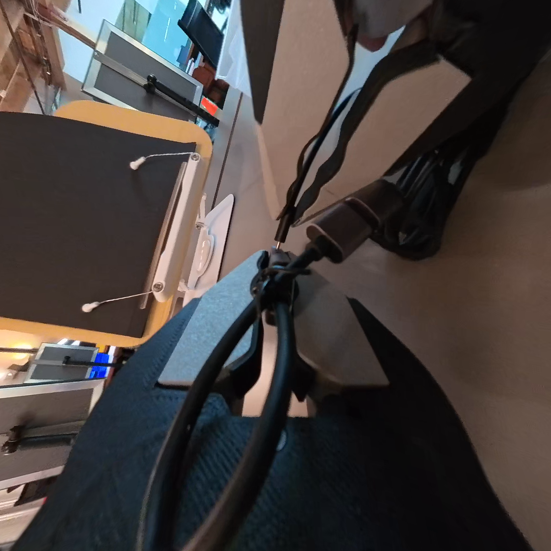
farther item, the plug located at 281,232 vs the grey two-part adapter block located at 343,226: plug
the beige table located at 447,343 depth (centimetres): 11
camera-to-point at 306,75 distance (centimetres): 8
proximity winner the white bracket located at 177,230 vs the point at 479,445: point at 479,445
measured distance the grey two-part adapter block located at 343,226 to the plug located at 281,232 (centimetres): 7
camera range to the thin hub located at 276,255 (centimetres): 12
